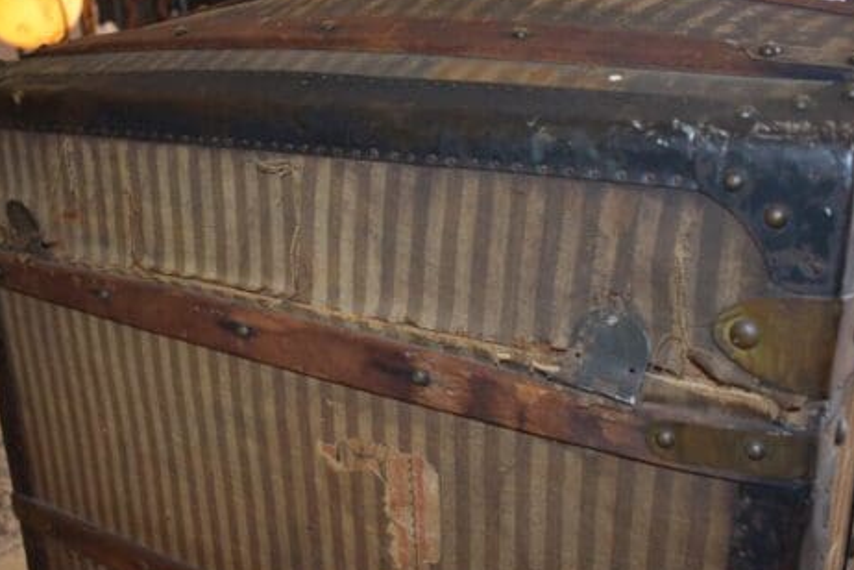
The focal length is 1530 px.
The brass hardware at [732, 448] is at a depth of 827 millimeters.
The physical length of the brass hardware at [732, 448] comes to roughly 89 millimeters.
